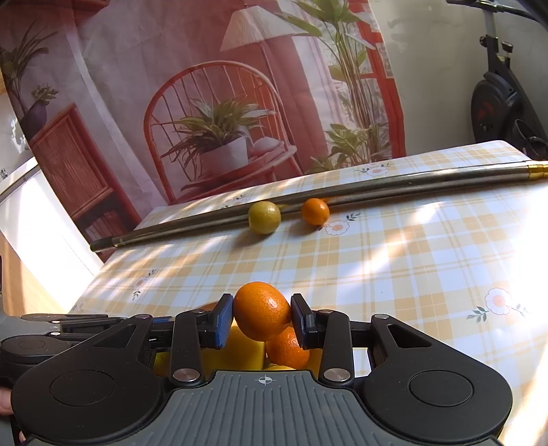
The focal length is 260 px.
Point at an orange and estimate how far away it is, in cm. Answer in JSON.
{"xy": [261, 310], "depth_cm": 12.8}
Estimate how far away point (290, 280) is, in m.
0.286
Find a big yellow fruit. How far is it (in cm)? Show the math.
Location: (263, 214)
Edge pixels: (248, 217), (281, 217)
Apparent span = 281 - 248 = 33 px
Actual span ≈ 4.5 cm
Distance from the camera = focal length × actual span / apparent span = 260 × 4.5 / 33 = 35.5 cm
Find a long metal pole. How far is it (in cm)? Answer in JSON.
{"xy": [372, 188], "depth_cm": 32.7}
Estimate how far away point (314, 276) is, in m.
0.276
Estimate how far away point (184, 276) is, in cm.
36.5
